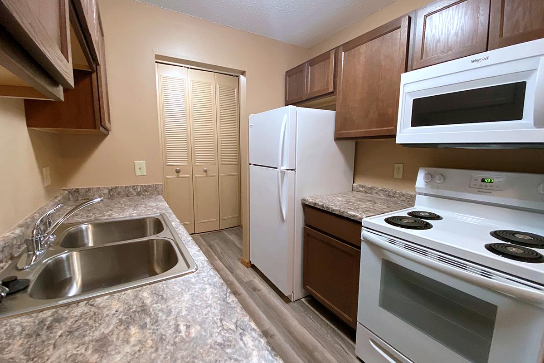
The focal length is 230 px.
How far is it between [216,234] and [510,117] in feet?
10.7

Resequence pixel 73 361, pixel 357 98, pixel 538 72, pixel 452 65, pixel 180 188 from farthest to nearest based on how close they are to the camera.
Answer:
pixel 180 188
pixel 357 98
pixel 452 65
pixel 538 72
pixel 73 361

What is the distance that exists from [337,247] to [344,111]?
1.05 m

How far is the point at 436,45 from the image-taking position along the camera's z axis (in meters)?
1.29

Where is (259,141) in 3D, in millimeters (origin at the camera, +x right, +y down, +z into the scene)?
(-113, -376, 2141)

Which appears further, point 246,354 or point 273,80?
point 273,80

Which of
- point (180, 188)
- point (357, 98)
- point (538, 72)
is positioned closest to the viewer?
point (538, 72)

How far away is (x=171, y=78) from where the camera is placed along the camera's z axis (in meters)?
2.95

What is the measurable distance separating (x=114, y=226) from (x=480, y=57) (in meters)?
2.02

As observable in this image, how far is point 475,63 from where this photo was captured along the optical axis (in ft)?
3.52

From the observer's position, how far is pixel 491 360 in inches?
34.1

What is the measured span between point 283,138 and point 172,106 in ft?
6.43

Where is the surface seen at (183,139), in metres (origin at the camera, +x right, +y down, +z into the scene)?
(-1.21, -0.57, 3.12)

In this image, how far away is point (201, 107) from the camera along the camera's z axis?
10.5ft

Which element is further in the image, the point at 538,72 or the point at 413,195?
the point at 413,195

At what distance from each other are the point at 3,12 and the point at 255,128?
1933 millimetres

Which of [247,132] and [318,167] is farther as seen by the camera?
[247,132]

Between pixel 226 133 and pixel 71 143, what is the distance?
6.56ft

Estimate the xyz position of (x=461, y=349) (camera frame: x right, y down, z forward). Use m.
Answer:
(0.80, 0.71, 0.96)

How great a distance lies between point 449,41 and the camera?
1236 mm

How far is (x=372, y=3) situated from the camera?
182 centimetres

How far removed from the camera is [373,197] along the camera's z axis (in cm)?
191

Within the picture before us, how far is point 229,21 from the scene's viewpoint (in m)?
2.05
